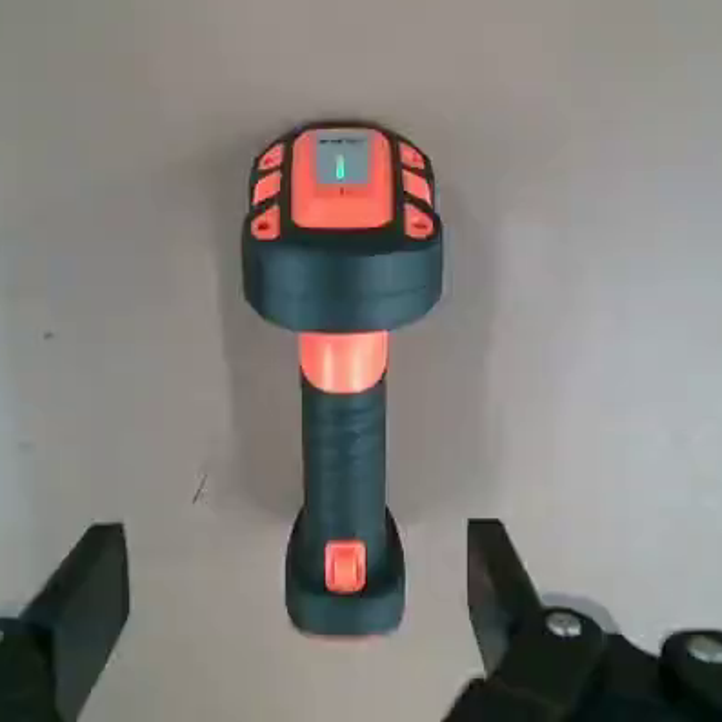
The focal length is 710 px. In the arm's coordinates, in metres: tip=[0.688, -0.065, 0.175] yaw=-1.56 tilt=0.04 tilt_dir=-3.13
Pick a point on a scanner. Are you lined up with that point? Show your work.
Scanner: pixel (340, 375)
Spot straight below the gripper: (316, 405)
Offset right in the picture ~ 0.008 m
Offset up in the picture ~ 0.012 m
Picture right, in the arm's axes = (cos(yaw), sin(yaw)) = (cos(-1.56), sin(-1.56)) = (0.011, -1.000)
Picture up, in the arm's axes = (-sin(yaw), cos(yaw)) = (1.000, 0.011)
Move = offset right * picture right + offset up * picture up = 0.008 * (0.011, -1.000) + 0.012 * (1.000, 0.011) = (0.012, -0.008) m
Target = tip + move = (0.688, -0.065) + (0.012, -0.008) = (0.700, -0.073) m
Length of the move = sqrt(0.012**2 + (-0.008)**2) = 0.014 m
Lined up (within 0.02 m)? 0.014 < 0.02, so yes
